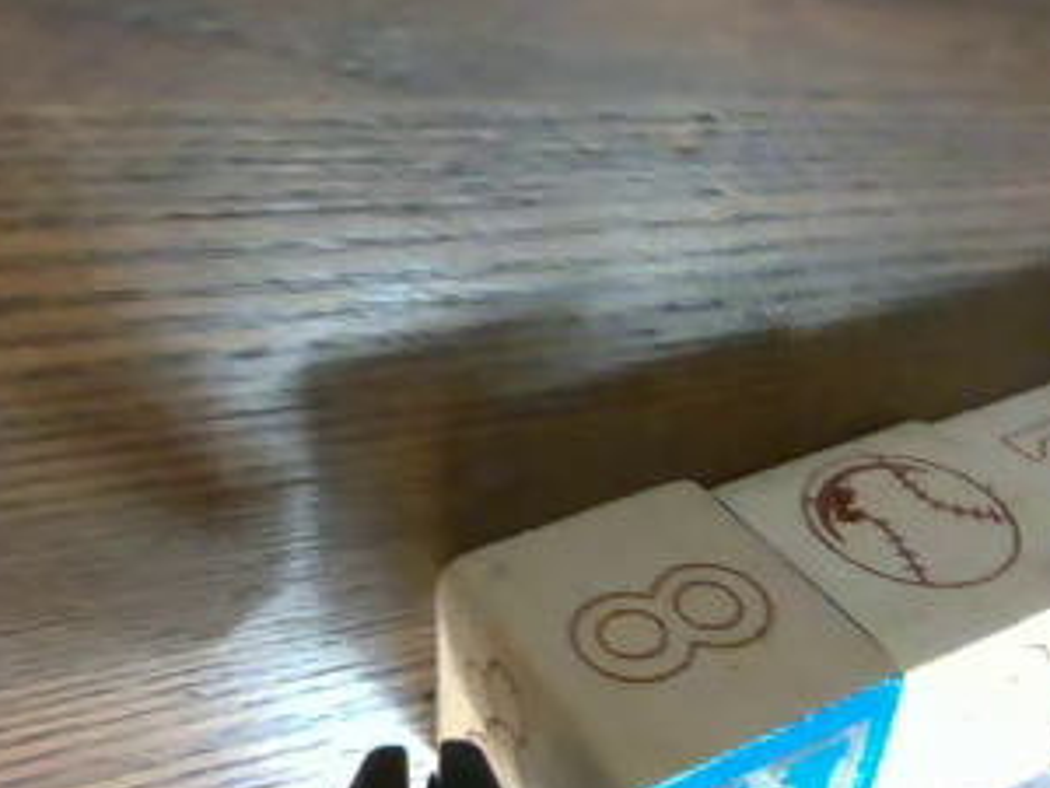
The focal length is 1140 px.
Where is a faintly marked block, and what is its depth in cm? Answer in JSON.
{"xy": [932, 544], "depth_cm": 11.1}
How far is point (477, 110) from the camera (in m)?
0.086
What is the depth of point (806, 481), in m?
0.118
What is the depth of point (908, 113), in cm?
10.7
